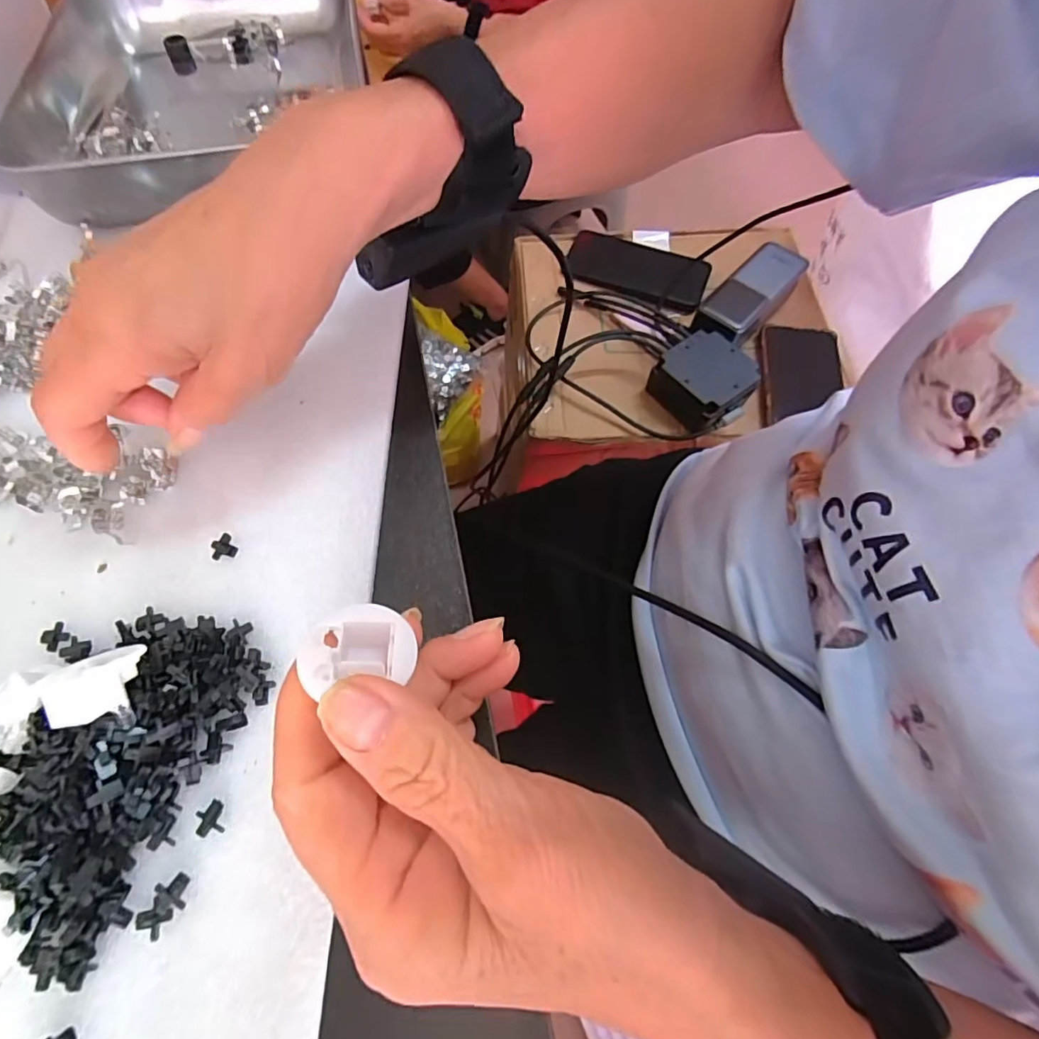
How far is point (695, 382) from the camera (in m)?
0.522
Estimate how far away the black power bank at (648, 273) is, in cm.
63.9
